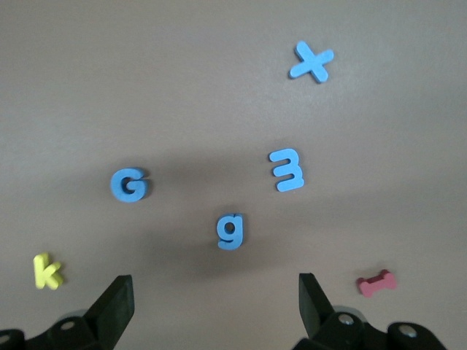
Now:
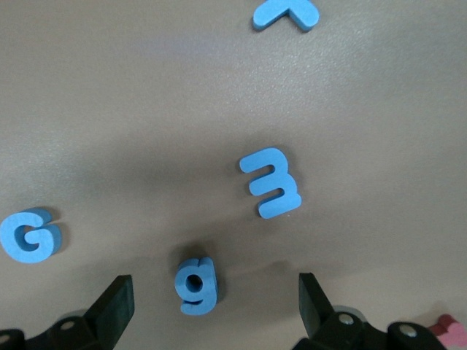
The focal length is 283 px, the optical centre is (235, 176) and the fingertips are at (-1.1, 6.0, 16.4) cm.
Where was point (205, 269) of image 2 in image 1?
[238, 219]
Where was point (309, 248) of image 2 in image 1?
[305, 215]
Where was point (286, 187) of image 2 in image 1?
[296, 173]
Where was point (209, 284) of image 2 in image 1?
[239, 230]
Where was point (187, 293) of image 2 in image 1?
[224, 234]
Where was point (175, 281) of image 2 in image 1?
[217, 225]
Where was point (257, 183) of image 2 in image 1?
[278, 169]
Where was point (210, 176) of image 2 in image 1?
[250, 161]
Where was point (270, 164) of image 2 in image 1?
[288, 158]
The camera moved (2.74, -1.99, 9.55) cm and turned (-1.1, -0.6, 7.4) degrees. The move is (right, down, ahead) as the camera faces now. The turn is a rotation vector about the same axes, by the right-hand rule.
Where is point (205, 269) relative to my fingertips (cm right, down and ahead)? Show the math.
In image 1: (238, 219)
Lens distortion: small
Corrected for the turn = (238, 219) rotated by (1.1, 0.6, -7.4) degrees = (246, 213)
Parallax in y = 213 − 269 = -56 px
Pixels from centre = 213 − 176 = 37 px
Depth = (focal length × move down − pixels from centre × move ahead) ÷ parallax = (283 × (-1.99) − 37 × 9.55) ÷ (-56) = (-563.17 − 353.35) ÷ (-56) = -916.52 ÷ (-56) = 16.4 cm
Right of the camera = (x − centre x) × depth ÷ focal length = (205 − 235) × 16.4 ÷ 283 = -1.7 cm
Down from the camera = (y − centre y) × depth ÷ focal length = (269 − 176) × 16.4 ÷ 283 = 5.4 cm
From the fingertips = (right, down, depth) − fingertips = (-1.7, 5.4, 16.4) − (-1.1, 6.0, 16.4) = (-0.6, -0.6, 0.0) cm
Is that point where the fingertips would close? yes
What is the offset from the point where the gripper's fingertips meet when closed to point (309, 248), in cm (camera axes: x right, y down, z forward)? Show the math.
In image 1: (305, 215)
Lens distortion: small
Corrected for the turn = (305, 215) rotated by (1.1, 0.6, -7.4) degrees = (312, 200)
Parallax in y = 200 − 248 = -48 px
Pixels from centre = 200 − 176 = 24 px
Depth = (focal length × move down − pixels from centre × move ahead) ÷ parallax = (283 × (-1.99) − 24 × 9.55) ÷ (-48) = (-563.17 − 229.2) ÷ (-48) = -792.37 ÷ (-48) = 16.5 cm
Right of the camera = (x − centre x) × depth ÷ focal length = (309 − 235) × 16.5 ÷ 283 = 4.3 cm
Down from the camera = (y − centre y) × depth ÷ focal length = (248 − 176) × 16.5 ÷ 283 = 4.2 cm
From the fingertips = (right, down, depth) − fingertips = (4.3, 4.2, 16.5) − (-1.1, 6.0, 16.4) = (5.4, -1.8, 0.1) cm
Is that point where the fingertips would close? no
